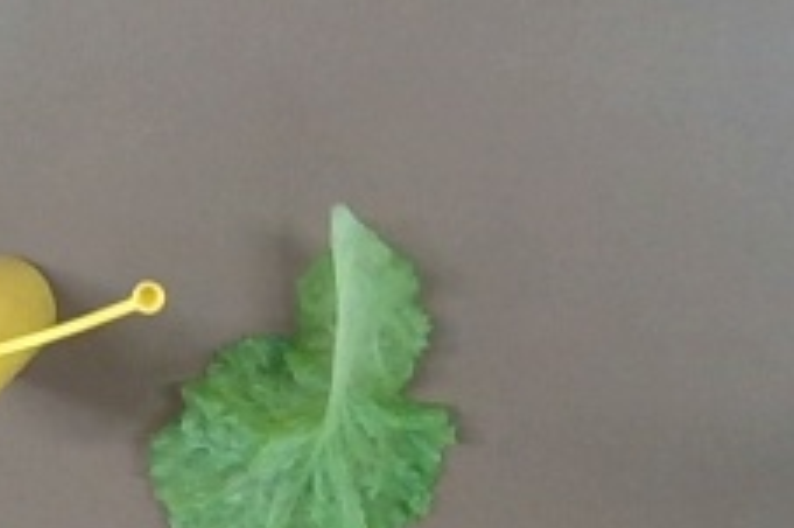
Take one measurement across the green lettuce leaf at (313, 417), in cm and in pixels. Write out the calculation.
Physical span: about 10.5 cm
Edge pixels: (229, 348), (426, 511)
Apparent span = sqrt((426 - 229)^2 + (511 - 348)^2) = 256 px
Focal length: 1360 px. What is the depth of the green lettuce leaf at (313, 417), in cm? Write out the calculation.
Depth = focal length * physical span / apparent span = 1360 * 10.5 / 256 = 55.8 cm
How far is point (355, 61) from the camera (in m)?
0.548
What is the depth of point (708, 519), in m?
0.568
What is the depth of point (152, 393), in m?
0.569
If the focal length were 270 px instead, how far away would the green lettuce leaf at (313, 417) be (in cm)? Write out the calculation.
Depth = focal length * physical span / apparent span = 270 * 10.5 / 256 = 11.1 cm
